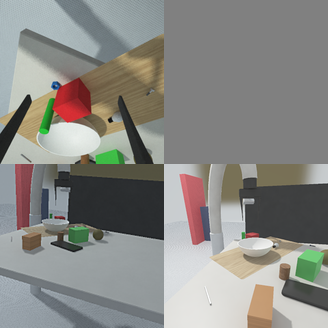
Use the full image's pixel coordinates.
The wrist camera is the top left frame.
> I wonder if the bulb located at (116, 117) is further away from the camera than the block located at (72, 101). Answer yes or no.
yes
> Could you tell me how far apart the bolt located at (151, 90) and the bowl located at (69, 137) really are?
The straight-line distance between the bolt located at (151, 90) and the bowl located at (69, 137) is 25.6 centimetres.
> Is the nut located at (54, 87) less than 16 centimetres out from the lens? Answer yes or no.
no
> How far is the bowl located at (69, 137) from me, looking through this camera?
The distance between the lens and the bowl located at (69, 137) is 36.1 centimetres.
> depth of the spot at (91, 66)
Relative to the camera, the spot at (91, 66) sits at a depth of 23.6 centimetres.
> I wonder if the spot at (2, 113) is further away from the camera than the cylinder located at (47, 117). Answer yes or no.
yes
